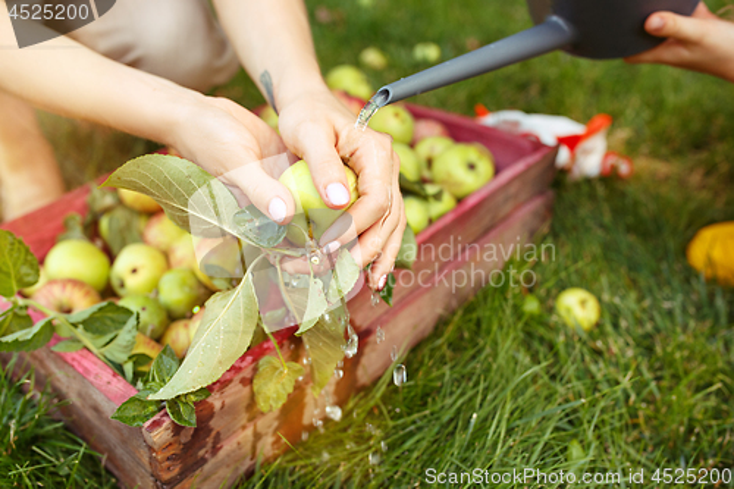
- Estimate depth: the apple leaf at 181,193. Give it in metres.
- about 0.549 m
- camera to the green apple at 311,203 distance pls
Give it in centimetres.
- about 57.9 cm
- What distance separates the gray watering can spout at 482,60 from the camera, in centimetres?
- about 66.4 cm
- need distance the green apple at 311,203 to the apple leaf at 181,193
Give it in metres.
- about 0.103 m
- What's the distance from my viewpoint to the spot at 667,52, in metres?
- about 0.791 m
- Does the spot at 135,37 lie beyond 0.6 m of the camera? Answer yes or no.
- yes
